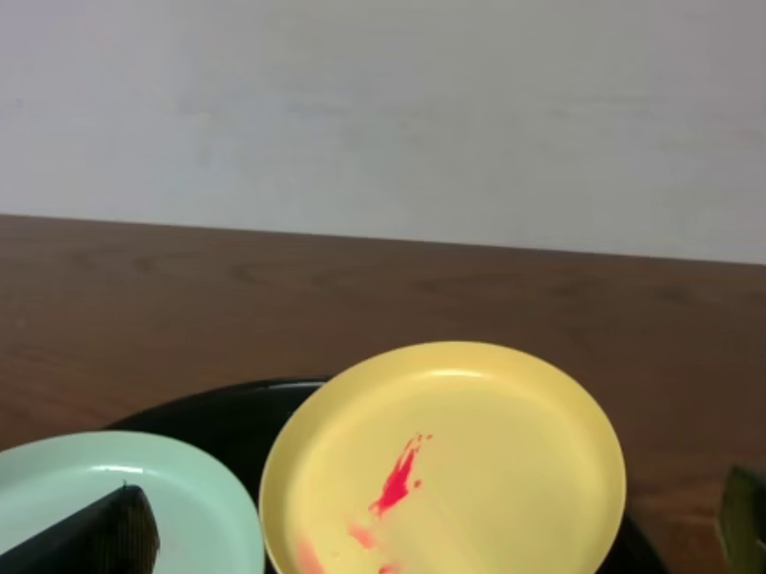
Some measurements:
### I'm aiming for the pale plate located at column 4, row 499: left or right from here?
left

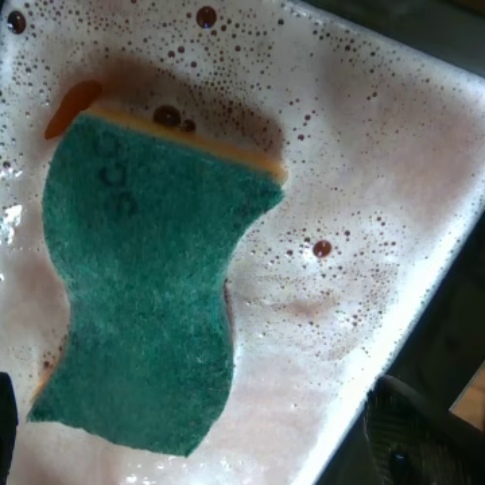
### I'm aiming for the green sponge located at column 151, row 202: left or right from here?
left

